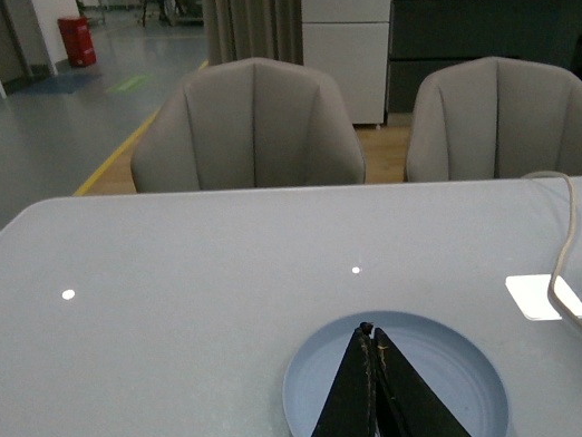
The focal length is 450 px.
How far do you reckon point (132, 358) is from the plate at (449, 378)?
0.328 m.

Is point (422, 266) nearer the camera than the plate at (449, 378), or is it the reverse?
The plate at (449, 378).

Tell me the distance between the camera and point (132, 358).
0.475 m.

What distance is there between point (526, 387) and point (288, 378)?
0.229 m.

Judging by depth only, is point (288, 378) nearer to the viewer than point (482, 274)?
Yes.

Is point (526, 387) farther from the camera than point (173, 283), or is it the other way around?
Point (173, 283).

what depth is point (578, 239) at
0.626 m.

